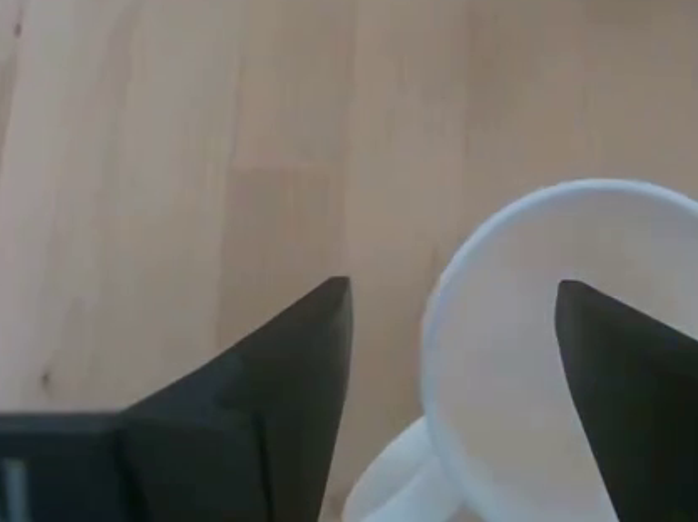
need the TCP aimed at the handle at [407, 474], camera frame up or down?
down
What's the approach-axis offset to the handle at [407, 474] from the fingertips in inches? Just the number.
2.3
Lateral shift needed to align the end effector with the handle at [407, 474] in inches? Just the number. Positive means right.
-0.5
